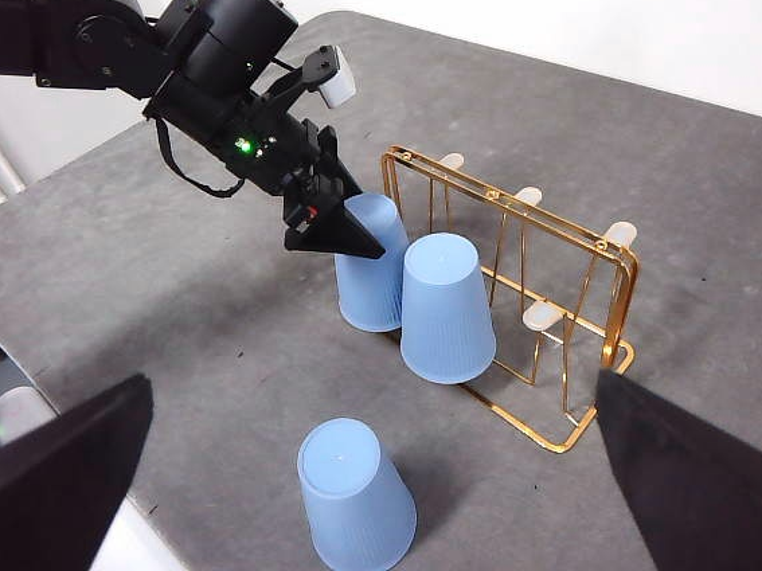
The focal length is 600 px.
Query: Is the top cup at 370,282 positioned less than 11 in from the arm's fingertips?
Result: Nope
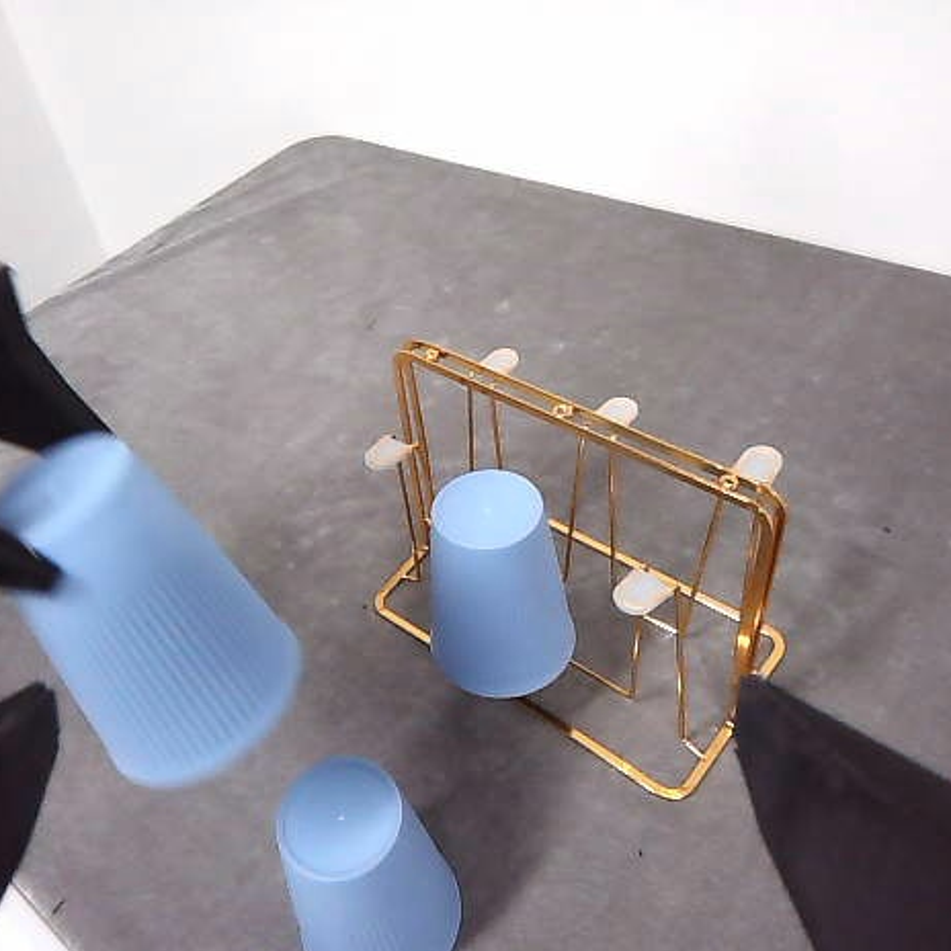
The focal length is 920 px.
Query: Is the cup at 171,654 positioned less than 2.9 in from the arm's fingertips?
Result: Nope
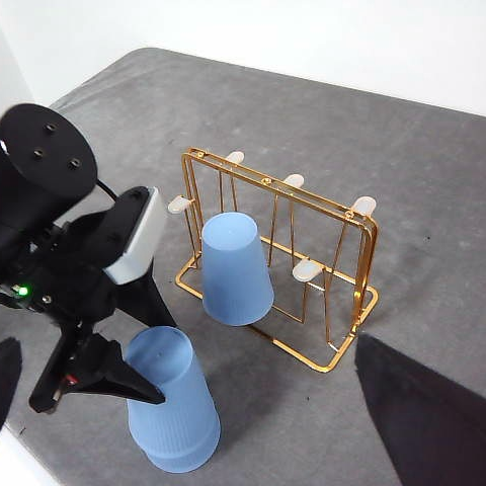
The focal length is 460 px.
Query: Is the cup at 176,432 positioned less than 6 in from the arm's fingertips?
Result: Nope
